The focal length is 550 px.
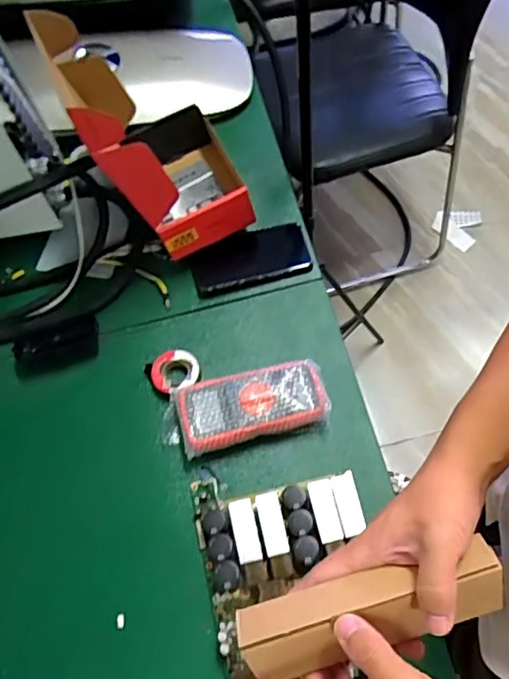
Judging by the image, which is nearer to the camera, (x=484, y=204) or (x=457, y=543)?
(x=457, y=543)

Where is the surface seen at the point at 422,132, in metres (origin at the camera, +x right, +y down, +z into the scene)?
(0.386, -0.454, 1.335)

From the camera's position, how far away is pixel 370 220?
176.9 cm

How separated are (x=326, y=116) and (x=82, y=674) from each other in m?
1.19

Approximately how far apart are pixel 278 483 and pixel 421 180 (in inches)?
55.02

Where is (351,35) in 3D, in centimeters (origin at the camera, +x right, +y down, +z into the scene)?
(24.1, -71.1, 147.7)

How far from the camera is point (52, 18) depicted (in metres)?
0.73

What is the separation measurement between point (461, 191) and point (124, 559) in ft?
5.17

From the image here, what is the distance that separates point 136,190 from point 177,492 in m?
0.36

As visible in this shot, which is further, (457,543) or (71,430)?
(71,430)

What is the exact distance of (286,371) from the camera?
700mm

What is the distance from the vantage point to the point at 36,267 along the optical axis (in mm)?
851

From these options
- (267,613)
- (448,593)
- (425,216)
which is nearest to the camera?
(448,593)

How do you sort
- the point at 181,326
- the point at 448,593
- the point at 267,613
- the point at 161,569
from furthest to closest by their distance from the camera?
the point at 181,326, the point at 161,569, the point at 267,613, the point at 448,593

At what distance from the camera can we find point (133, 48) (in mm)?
963

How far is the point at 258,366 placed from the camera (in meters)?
0.73

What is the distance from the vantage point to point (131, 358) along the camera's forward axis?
773mm

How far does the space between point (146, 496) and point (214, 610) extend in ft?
0.56

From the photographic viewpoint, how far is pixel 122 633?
606mm

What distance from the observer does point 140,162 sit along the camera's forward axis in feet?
2.25

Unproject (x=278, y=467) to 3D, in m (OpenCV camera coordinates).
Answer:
(0.031, 0.164, 0.684)

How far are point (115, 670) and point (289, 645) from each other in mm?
358

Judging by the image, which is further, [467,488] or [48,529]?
[48,529]
